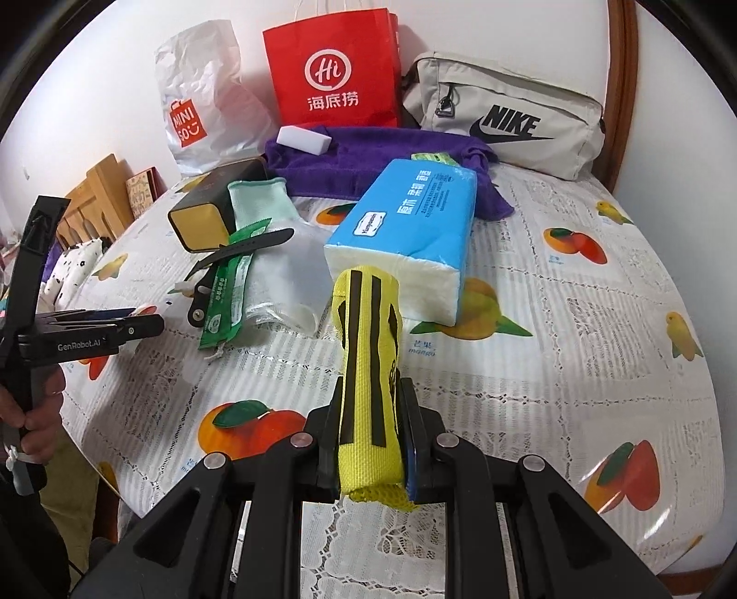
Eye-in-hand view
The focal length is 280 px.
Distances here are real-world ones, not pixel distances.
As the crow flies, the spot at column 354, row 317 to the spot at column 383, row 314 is 13 millimetres.
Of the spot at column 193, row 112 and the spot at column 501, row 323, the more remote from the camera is the spot at column 193, row 112.
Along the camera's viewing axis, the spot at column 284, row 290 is 198 millimetres out.
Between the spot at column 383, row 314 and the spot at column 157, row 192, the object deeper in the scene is the spot at column 157, row 192.
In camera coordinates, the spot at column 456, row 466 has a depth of 64 millimetres.
